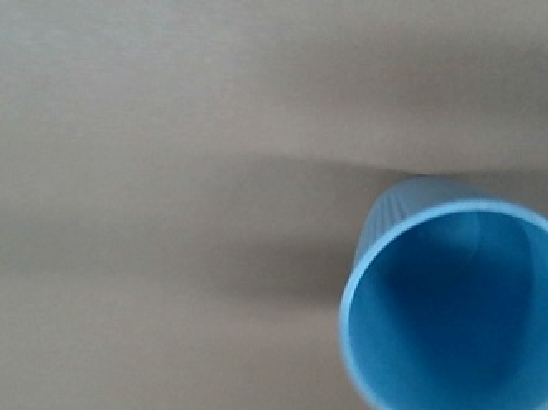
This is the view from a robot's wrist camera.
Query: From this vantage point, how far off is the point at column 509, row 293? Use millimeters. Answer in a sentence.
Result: From the lens, the point at column 509, row 293 is about 259 mm away.
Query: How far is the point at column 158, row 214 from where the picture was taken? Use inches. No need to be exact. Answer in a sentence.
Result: The point at column 158, row 214 sits 12 in from the camera.
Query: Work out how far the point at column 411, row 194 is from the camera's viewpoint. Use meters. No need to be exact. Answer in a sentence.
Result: The depth of the point at column 411, row 194 is 0.24 m.
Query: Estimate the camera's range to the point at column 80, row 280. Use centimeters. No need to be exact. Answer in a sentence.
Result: Looking through the camera, the point at column 80, row 280 is about 32 cm away.
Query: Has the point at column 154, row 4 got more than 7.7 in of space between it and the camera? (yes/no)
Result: yes
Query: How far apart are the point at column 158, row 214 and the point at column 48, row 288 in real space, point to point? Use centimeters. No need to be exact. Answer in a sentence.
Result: The distance separating the point at column 158, row 214 and the point at column 48, row 288 is roughly 7 cm.
